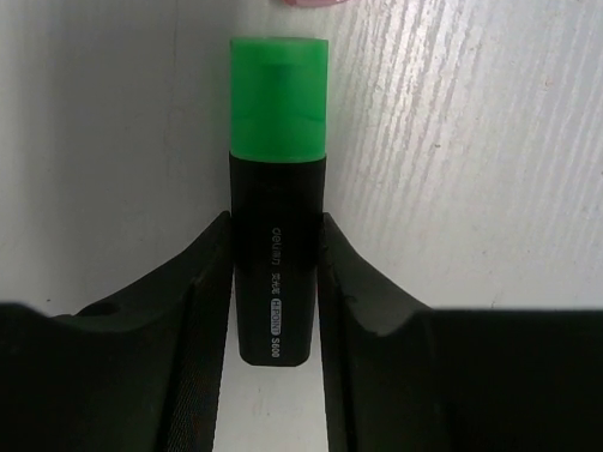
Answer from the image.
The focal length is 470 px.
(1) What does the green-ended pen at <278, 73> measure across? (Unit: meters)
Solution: 0.026 m
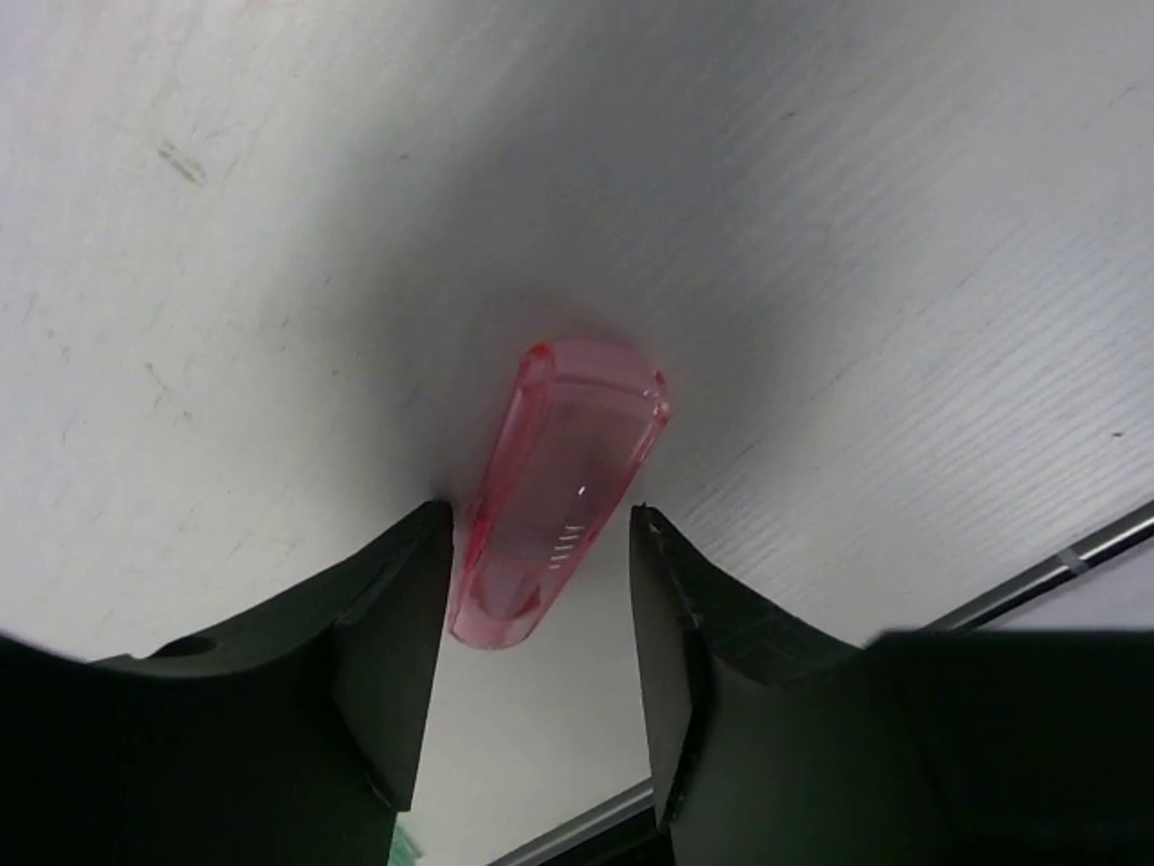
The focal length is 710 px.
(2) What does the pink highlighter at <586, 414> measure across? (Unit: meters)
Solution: 0.026 m
